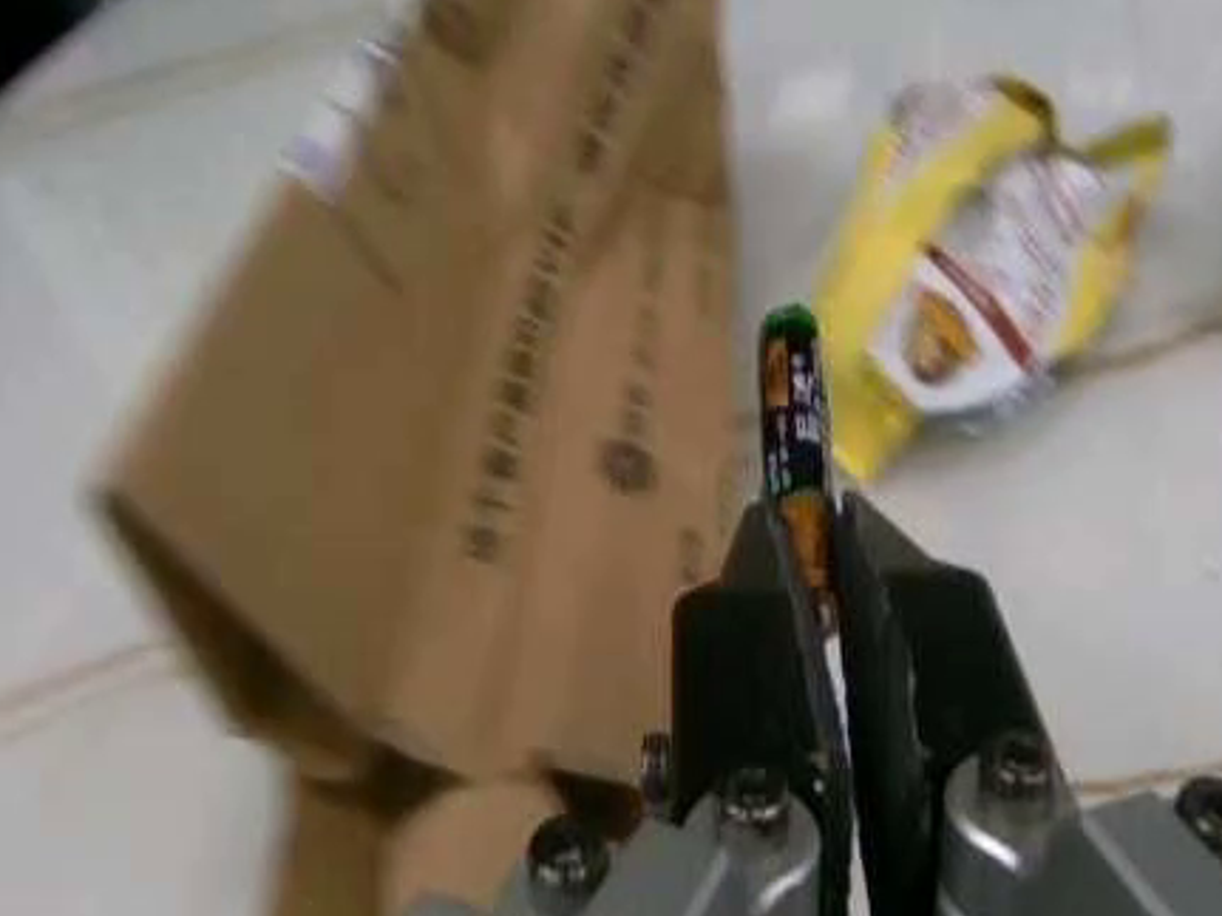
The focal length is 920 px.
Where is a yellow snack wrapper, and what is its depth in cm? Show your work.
Location: (988, 231)
Endpoints: (838, 240), (1102, 328)
Apparent size = sqrt((1102 - 838)**2 + (328 - 240)**2) = 278 px
Real size ~ 6.4 cm
Depth = focal length * real size / apparent size = 920 * 6.4 / 278 = 21.2 cm
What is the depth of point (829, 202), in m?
0.278
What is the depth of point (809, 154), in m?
0.295
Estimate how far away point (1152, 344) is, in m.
0.213
